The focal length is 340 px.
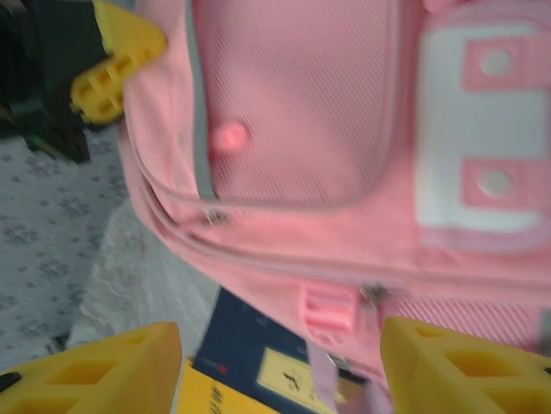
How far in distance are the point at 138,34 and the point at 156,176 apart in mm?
80

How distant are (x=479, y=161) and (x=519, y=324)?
2.94 inches

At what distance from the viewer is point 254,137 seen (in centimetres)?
17.4

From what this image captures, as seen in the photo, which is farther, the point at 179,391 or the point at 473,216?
the point at 179,391

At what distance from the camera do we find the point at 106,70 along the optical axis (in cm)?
18.0

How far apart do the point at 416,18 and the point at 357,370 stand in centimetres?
20.0

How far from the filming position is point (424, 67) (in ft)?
0.481

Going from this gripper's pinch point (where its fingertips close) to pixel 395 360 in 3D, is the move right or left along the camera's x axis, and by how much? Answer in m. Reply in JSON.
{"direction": "right", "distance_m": 0.029}

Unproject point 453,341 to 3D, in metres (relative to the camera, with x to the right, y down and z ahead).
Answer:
(0.039, 0.030, 0.073)

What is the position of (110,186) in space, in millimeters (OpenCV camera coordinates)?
(-292, -36, 589)

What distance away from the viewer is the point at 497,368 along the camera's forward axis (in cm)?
6.8

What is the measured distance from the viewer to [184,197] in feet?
0.609

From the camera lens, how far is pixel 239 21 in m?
0.183

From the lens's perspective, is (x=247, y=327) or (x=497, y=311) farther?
(x=247, y=327)

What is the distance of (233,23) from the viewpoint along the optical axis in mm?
184

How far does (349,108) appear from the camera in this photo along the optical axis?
0.161m

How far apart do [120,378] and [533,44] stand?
0.172m

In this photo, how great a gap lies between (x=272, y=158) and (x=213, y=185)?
0.035 metres

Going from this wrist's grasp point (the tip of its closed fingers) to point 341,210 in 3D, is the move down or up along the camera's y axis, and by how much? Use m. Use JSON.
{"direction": "up", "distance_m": 0.034}

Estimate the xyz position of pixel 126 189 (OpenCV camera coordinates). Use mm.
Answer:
(-247, -30, 549)

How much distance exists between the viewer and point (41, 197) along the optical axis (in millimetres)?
524

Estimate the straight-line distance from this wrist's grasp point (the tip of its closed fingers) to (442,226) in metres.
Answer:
0.089

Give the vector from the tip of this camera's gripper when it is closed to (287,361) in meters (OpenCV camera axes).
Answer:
(0.008, 0.097, 0.194)

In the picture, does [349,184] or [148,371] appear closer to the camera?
[148,371]

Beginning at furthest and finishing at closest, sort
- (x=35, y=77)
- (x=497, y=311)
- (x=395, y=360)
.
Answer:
(x=35, y=77), (x=497, y=311), (x=395, y=360)

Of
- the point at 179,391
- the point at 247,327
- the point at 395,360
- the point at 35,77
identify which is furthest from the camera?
the point at 179,391

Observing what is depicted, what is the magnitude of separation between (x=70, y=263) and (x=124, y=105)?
1.642 ft
